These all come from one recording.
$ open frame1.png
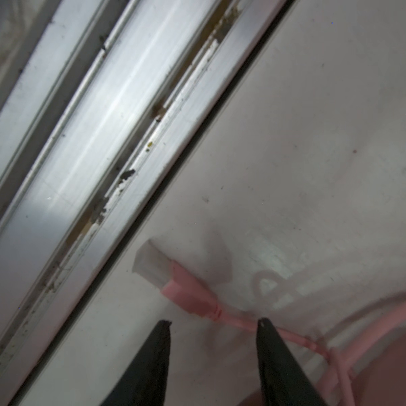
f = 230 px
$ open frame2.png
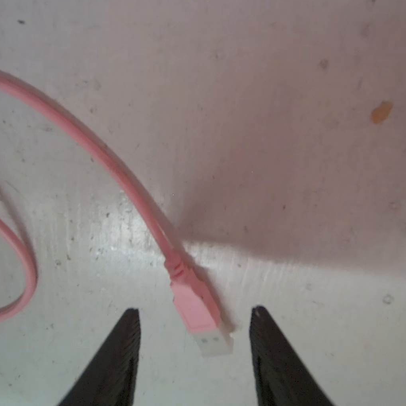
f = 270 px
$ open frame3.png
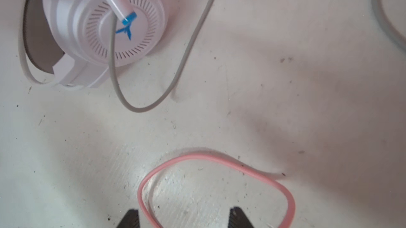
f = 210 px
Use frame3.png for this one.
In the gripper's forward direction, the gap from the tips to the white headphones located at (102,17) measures 9.7 centimeters.
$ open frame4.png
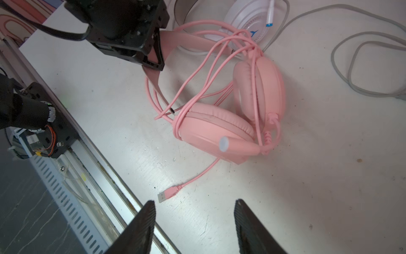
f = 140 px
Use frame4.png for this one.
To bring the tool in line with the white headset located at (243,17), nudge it right.
